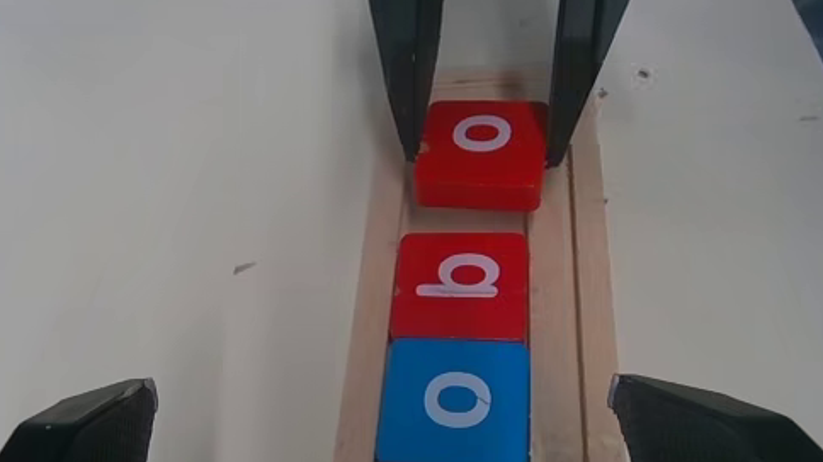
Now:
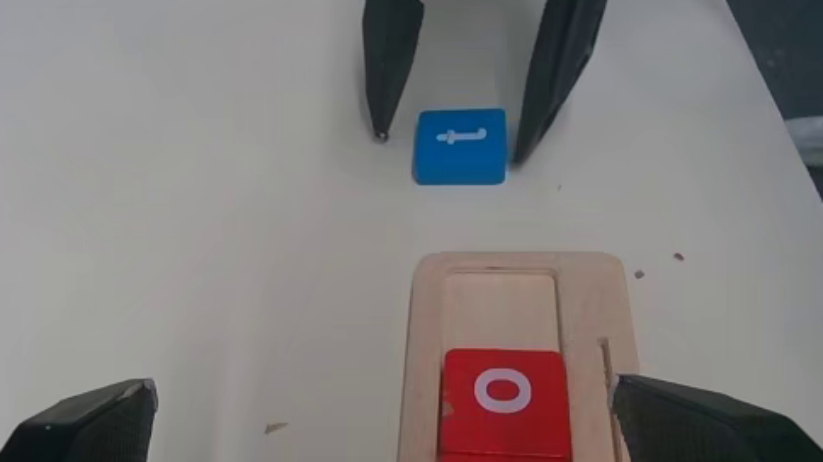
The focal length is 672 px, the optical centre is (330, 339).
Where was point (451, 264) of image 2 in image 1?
hidden
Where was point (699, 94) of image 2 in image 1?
out of view
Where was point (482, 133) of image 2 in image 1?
moved
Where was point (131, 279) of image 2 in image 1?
[103, 122]
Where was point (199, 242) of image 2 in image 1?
[168, 83]
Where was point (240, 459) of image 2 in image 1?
[210, 268]
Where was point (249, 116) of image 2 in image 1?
out of view
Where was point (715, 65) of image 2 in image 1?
out of view
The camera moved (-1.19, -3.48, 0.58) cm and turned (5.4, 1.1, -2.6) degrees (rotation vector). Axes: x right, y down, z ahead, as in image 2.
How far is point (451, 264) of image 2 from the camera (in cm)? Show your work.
Same point in image 1: hidden, so can't triangulate
Estimated depth ≈ 19.8 cm
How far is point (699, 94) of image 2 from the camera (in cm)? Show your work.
Same point in image 1: out of view, so can't triangulate
Estimated depth ≈ 23.0 cm
